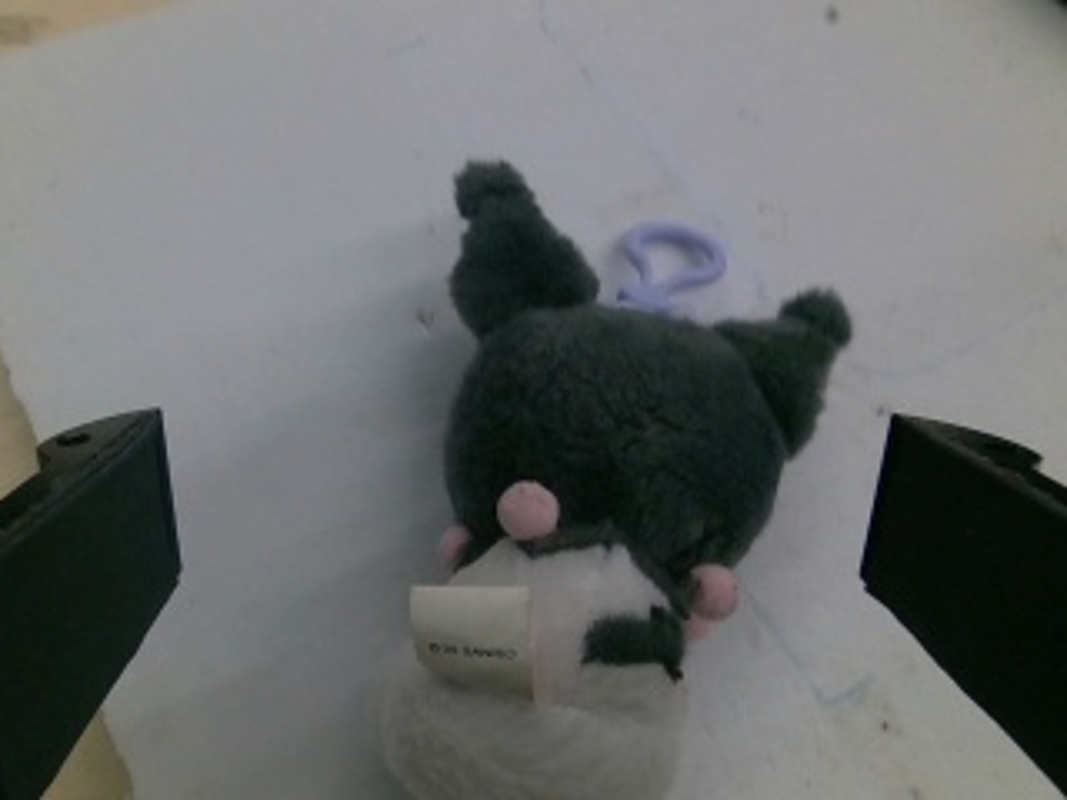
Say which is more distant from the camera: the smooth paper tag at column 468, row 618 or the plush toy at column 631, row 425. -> plush toy
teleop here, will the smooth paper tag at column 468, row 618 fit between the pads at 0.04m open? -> yes
